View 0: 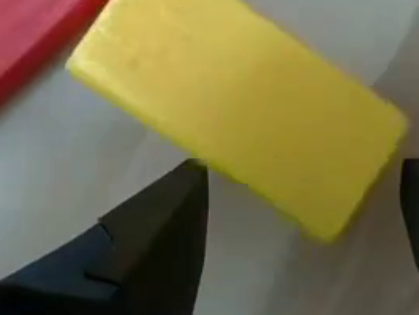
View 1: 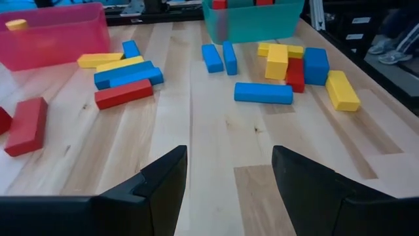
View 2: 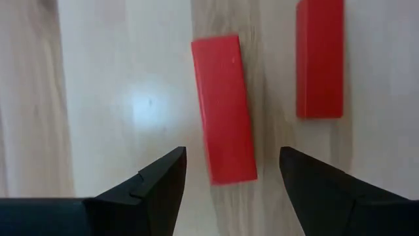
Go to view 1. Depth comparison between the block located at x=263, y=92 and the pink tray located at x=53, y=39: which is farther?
The pink tray.
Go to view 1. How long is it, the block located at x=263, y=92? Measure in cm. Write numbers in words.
Seven centimetres.
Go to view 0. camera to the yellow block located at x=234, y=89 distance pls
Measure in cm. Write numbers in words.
Nine centimetres.
